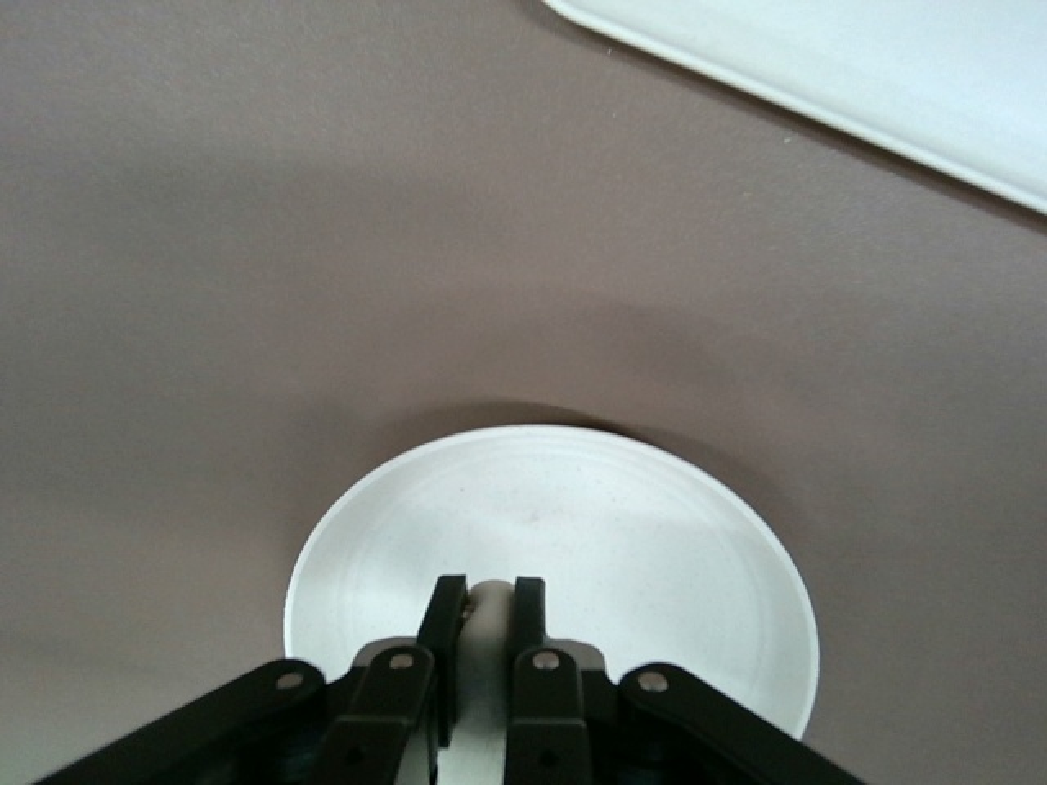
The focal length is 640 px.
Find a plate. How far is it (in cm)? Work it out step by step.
Pixel: (660, 565)
Edges: (312, 536), (807, 597)
Size in pixels = sqrt((807 - 312)^2 + (597 - 536)^2) = 499 px
Real size: about 17.6 cm
Depth = focal length * real size / size in pixels = 640 * 17.6 / 499 = 22.6 cm
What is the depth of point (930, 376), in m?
0.21
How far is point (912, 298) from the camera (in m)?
0.20
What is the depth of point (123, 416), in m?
0.24
